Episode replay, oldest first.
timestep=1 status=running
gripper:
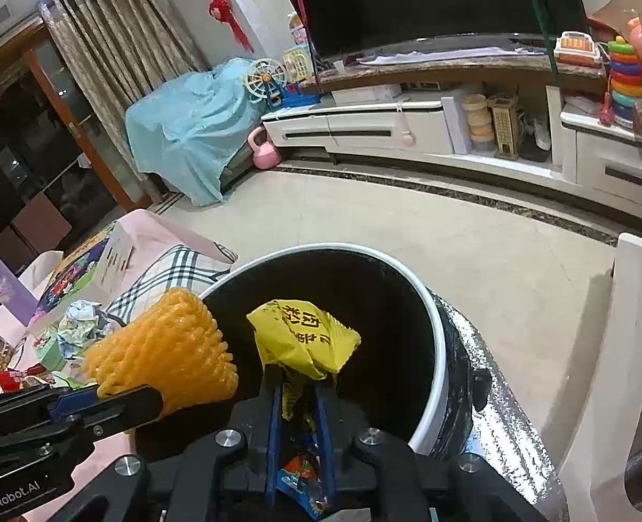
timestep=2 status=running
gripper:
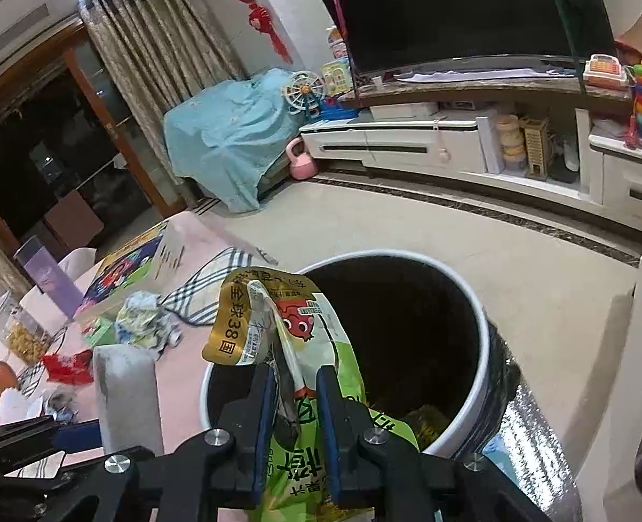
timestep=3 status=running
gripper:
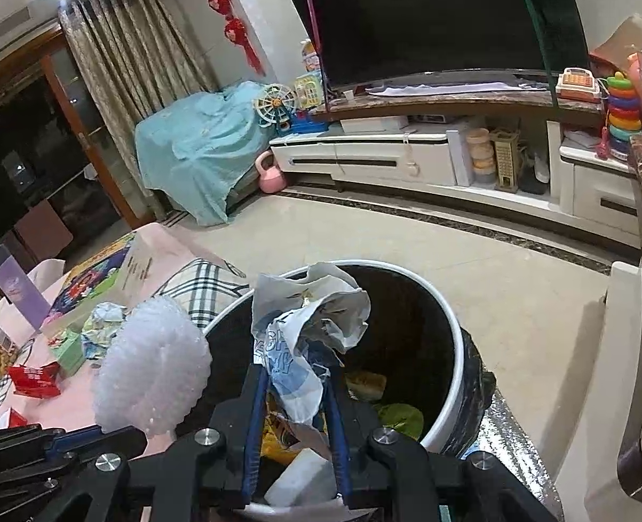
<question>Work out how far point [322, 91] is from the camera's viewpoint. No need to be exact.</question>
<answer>1.6 m</answer>
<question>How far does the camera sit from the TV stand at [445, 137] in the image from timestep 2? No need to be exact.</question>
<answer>1.1 m</answer>
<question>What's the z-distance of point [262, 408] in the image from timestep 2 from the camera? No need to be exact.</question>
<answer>0.1 m</answer>
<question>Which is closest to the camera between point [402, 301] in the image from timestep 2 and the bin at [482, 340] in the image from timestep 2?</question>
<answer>the bin at [482, 340] in the image from timestep 2</answer>
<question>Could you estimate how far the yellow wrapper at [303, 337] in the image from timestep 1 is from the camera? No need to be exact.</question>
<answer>0.1 m</answer>
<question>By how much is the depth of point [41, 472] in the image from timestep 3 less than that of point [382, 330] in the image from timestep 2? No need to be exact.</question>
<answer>0.2 m</answer>
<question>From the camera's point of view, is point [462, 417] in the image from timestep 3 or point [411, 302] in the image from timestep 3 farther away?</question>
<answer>point [411, 302] in the image from timestep 3</answer>
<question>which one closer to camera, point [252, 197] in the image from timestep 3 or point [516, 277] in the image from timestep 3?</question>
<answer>point [516, 277] in the image from timestep 3</answer>
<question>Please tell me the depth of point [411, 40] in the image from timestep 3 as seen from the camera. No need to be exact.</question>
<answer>1.0 m</answer>
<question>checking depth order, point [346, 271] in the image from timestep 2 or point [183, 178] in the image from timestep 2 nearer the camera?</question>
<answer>point [346, 271] in the image from timestep 2</answer>
